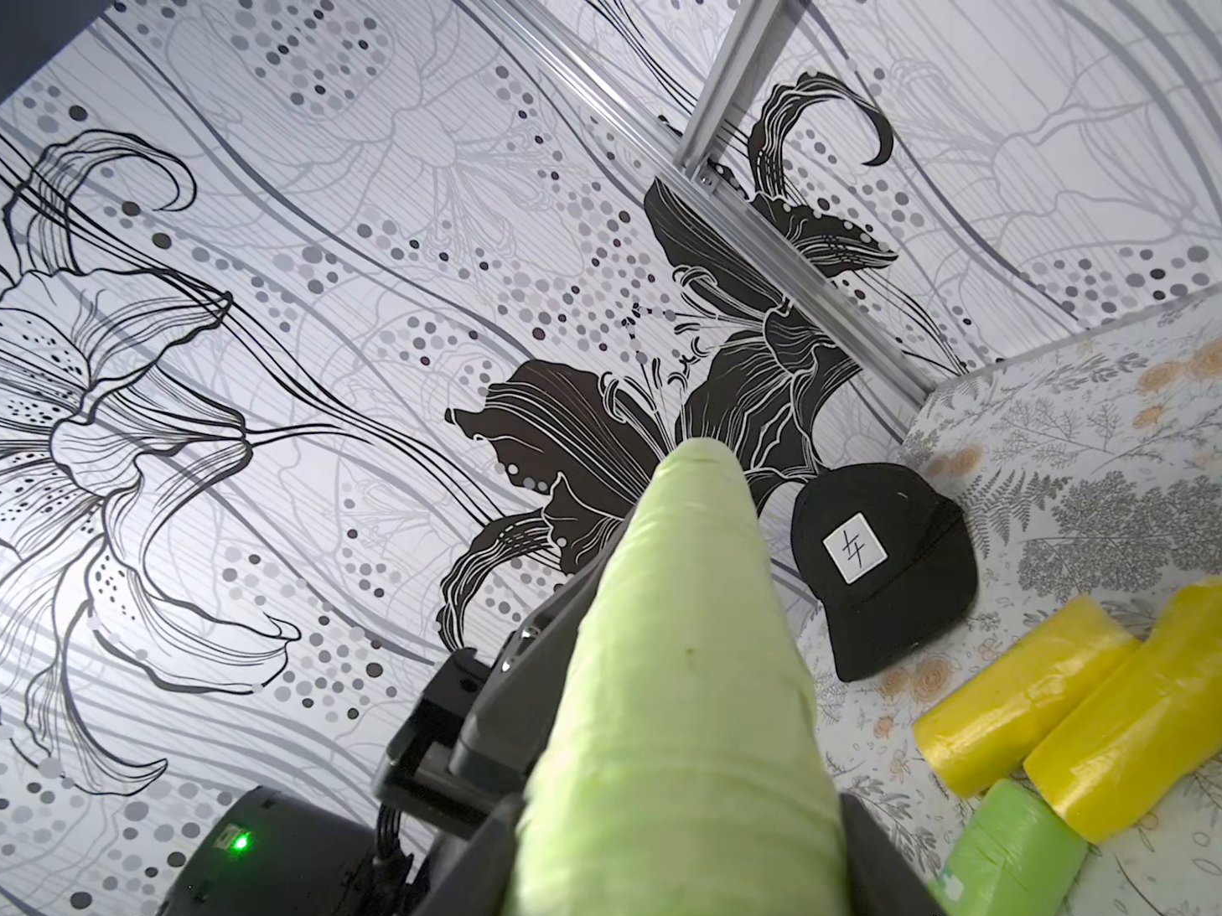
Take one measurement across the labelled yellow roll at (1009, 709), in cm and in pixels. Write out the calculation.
Physical size: about 13.3 cm
Edges: (934, 769), (1117, 625)
Apparent size = sqrt((1117 - 934)^2 + (769 - 625)^2) = 233 px
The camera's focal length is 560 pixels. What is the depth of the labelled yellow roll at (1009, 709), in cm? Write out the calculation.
Distance from the camera = focal length * physical size / apparent size = 560 * 13.3 / 233 = 32.0 cm
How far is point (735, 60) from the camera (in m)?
0.54
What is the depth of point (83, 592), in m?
0.53
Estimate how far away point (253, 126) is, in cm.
58.5
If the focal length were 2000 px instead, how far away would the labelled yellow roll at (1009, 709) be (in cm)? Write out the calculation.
Distance from the camera = focal length * physical size / apparent size = 2000 * 13.3 / 233 = 114.2 cm
